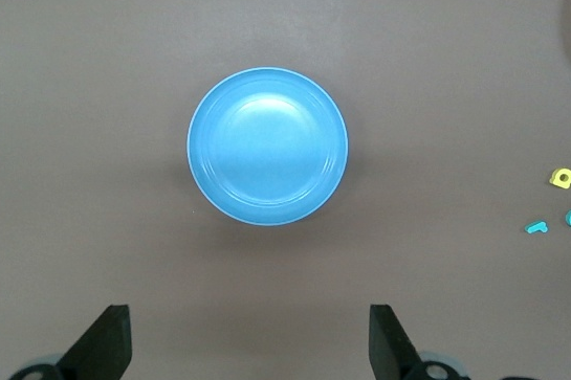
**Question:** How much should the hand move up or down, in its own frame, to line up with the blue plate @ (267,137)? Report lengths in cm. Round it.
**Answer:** 6 cm up

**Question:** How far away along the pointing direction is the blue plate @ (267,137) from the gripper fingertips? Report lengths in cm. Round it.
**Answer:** 36 cm

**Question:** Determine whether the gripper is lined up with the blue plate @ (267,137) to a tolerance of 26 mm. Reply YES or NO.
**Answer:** NO

